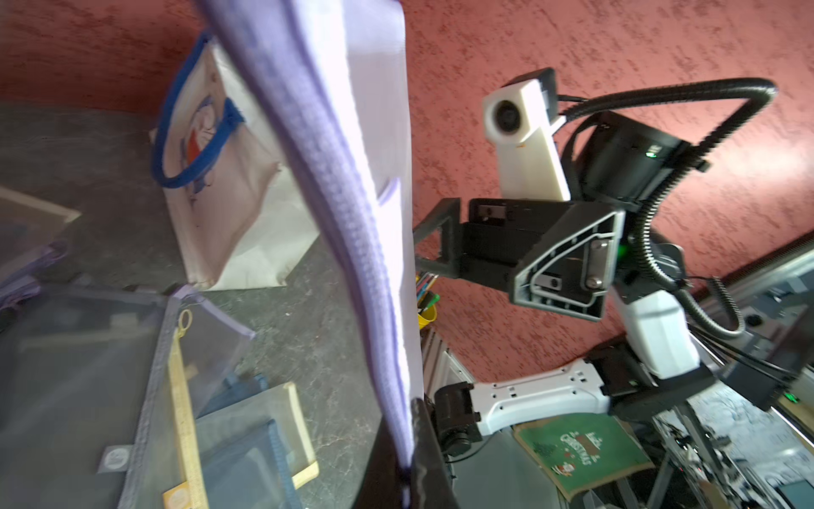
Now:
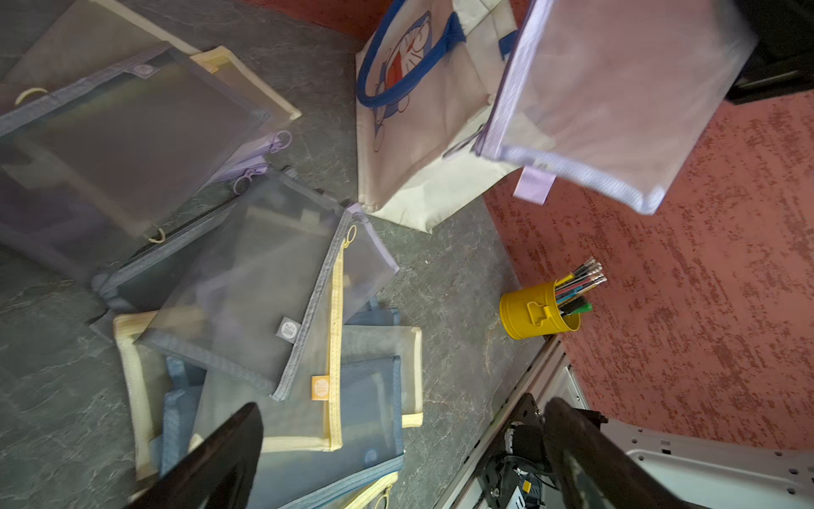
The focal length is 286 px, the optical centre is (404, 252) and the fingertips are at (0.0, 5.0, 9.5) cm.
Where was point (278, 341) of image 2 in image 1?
[105, 477]
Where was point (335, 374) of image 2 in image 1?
[194, 476]
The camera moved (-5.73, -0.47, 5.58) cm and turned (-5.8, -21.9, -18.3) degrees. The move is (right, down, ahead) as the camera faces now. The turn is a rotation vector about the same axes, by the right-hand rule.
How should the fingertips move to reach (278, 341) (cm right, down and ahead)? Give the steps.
Same point in image 1: (105, 477)
Lens distortion: small
With the camera's turn undone = (105, 477) rotated by (5.8, 21.9, 18.3) degrees = (250, 326)
Parallax in x = 250 - 278 = -28 px
Pixels from centre = 250 - 404 = -154 px
Depth = (focal length * move right - pixels from centre * move ahead) / parallax = (286 * (-5.73) - (-154) * 5.58) / (-28) = (-1638.78 - (-859.32)) / (-28) = -779.46 / (-28) = 27.8 cm
Right of the camera ≈ -12.3 cm
Down from the camera ≈ 8.2 cm
Offset = (right, down, depth) - fingertips = (-12.3, 8.2, 27.8) - (0.0, 5.0, 9.5) = (-12.3, 3.2, 18.3) cm
Between the fingers? no
